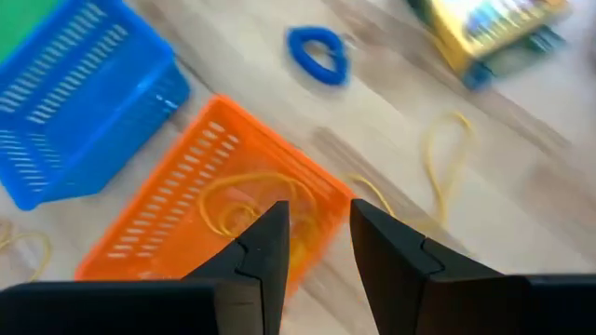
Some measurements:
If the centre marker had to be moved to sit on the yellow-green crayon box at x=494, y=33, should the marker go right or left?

Right.

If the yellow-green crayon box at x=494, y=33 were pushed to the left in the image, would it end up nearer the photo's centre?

Yes.

